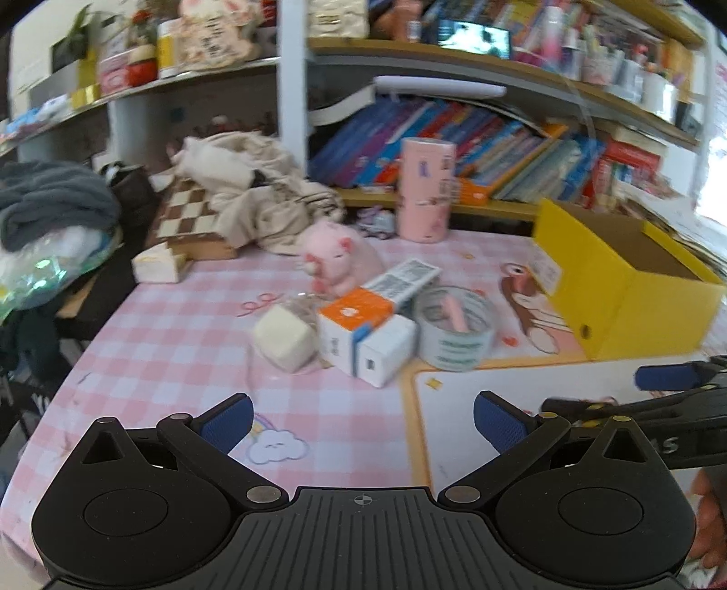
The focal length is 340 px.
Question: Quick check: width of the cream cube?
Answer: Roughly 6.1 cm.

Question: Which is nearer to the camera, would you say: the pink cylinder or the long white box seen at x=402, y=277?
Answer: That would be the long white box.

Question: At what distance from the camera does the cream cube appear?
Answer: About 29.6 cm.

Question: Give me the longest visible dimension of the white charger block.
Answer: Somewhere around 6.8 cm.

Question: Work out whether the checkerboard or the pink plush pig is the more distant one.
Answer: The checkerboard is the more distant one.

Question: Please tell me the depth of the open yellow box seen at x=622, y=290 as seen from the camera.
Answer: About 26.7 cm.

